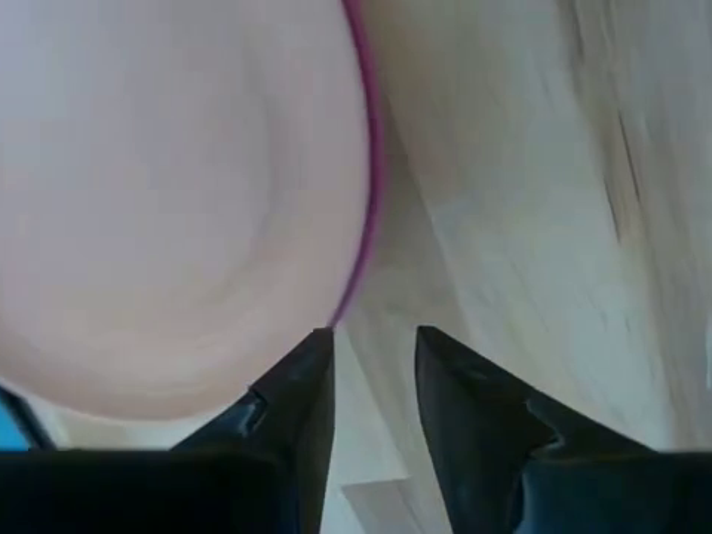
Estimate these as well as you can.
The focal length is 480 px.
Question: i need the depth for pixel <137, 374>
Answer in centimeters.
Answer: 17.8 cm

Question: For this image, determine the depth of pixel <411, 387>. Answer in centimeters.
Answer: 19.0 cm

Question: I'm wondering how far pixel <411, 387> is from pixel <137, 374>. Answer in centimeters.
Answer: 10.5 cm

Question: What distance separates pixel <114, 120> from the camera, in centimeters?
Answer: 16.0 cm

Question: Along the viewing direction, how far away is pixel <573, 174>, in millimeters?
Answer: 148 mm

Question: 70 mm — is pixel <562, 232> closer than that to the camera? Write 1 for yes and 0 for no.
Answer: 0

